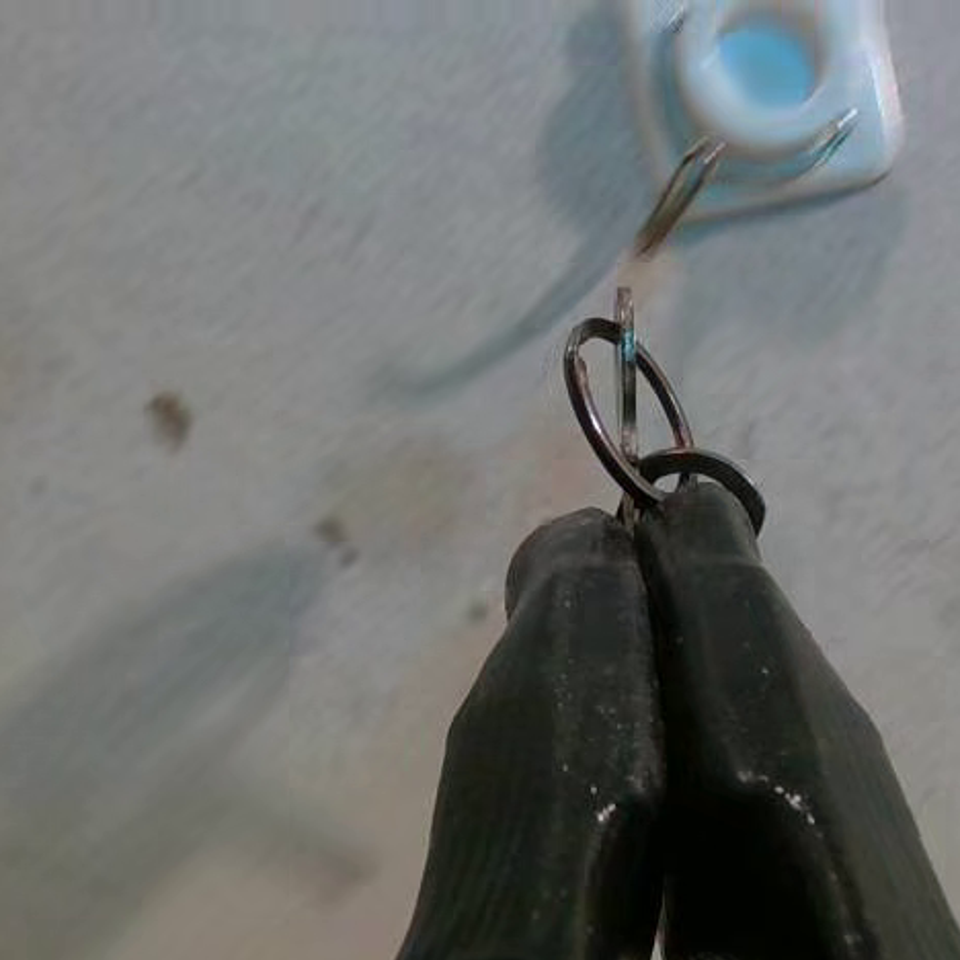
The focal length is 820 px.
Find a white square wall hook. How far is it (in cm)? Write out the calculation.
Pixel: (782, 81)
Endpoints: (639, 113), (892, 75)
Size in pixels = √((892 - 639)² + (113 - 75)²) = 256 px
True size ≈ 4.7 cm
Distance = focal length × true size / size in pixels = 820 × 4.7 / 256 = 15.1 cm
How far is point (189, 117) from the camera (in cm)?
14.7
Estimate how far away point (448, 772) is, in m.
0.062
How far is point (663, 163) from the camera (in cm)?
14.5
